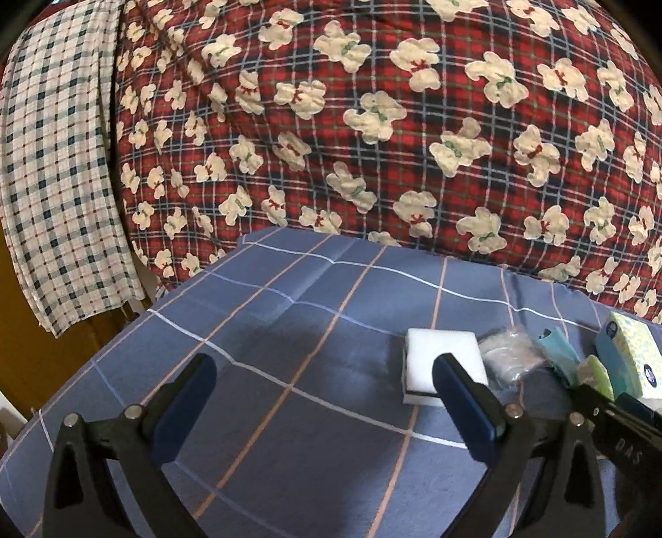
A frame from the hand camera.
Is the point at x=474, y=139 farther from the camera than the point at x=153, y=130? Write 1 for yes and 0 for no.

0

I'd like the distance from the camera to the point at x=371, y=434. (Unit: meters) Tell me briefly.

The point at x=371, y=434 sits 0.143 m from the camera.

Roughly how much farther back than the point at x=205, y=374 is the point at x=532, y=231 in meters? Use a full sentence.

In this image, the point at x=532, y=231 is behind the point at x=205, y=374 by roughly 0.182 m.

Check: the point at x=380, y=276 nearer than 0.2 m to camera? Write 1 for yes and 0 for no.

0

How far does the camera sit from the point at x=169, y=91 in meters? Use a full sentence.

The image puts the point at x=169, y=91 at a depth of 0.384 m.

How much distance lies between the point at x=380, y=276 and the point at x=169, y=91, point to point in meters? Use a full sentence.

The point at x=169, y=91 lies at a distance from the point at x=380, y=276 of about 0.575 m.

Checking: how far is the point at x=371, y=434 from the point at x=532, y=231 in meters? Use a full sentence.

A string stretched from the point at x=371, y=434 to the point at x=532, y=231 would measure 0.321 m.

